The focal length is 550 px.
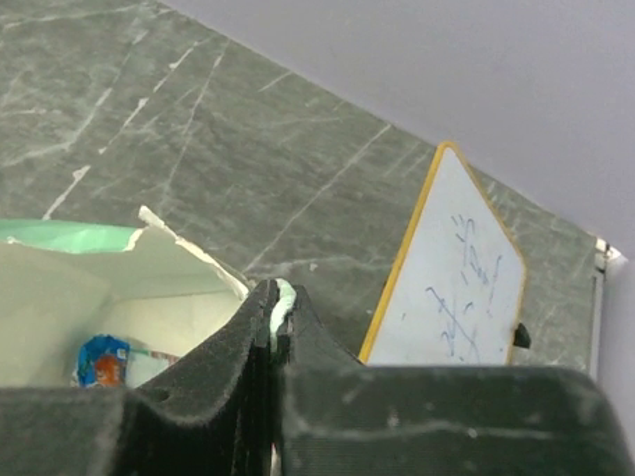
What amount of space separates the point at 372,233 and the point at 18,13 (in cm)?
49.3

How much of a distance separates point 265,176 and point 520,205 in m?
0.352

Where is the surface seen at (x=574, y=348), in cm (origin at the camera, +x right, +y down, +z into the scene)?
(30.4, 13.1, 65.6)

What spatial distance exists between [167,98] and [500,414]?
25.56 inches

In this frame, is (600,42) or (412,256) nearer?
(412,256)

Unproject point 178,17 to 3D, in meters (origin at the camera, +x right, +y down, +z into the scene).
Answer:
(-0.182, -0.290, 0.707)

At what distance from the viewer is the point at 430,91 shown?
68.3cm

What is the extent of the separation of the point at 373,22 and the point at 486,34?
0.129 metres

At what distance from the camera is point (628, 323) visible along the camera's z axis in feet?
2.274

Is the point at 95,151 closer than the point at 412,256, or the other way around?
the point at 412,256

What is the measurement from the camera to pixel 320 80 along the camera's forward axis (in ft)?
2.393

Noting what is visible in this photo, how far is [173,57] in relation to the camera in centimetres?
67.2

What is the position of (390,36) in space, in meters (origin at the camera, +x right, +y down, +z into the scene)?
(0.086, -0.238, 0.644)

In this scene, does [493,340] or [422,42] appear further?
[422,42]

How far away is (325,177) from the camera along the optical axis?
65.7 centimetres

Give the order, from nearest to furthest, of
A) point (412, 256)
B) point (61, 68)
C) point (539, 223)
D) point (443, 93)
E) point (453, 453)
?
point (453, 453) → point (412, 256) → point (61, 68) → point (443, 93) → point (539, 223)

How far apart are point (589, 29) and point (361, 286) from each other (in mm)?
353

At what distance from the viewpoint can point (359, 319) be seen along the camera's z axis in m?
0.582

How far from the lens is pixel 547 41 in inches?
22.85

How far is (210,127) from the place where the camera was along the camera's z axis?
639 mm

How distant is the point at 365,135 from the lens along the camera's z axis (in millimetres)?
710

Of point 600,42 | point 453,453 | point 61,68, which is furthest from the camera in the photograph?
point 61,68

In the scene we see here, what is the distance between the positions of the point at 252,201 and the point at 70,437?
0.574m
